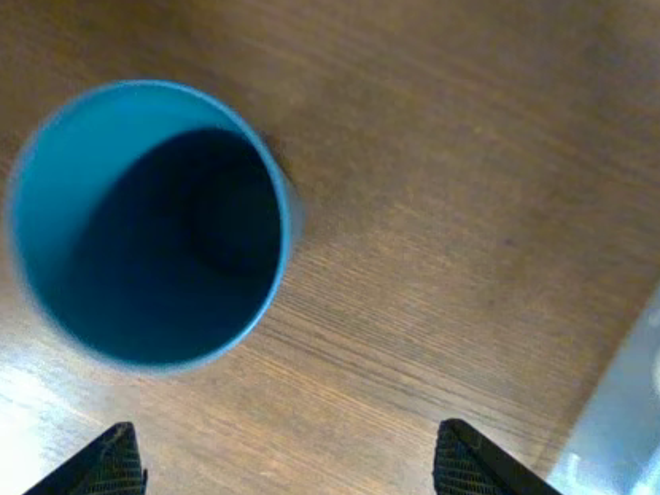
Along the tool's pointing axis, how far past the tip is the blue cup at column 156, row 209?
Around 0.191 m.

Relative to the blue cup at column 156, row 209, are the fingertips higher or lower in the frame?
Lower.

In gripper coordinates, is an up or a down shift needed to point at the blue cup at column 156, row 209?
Down.

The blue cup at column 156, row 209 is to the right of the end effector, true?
No.

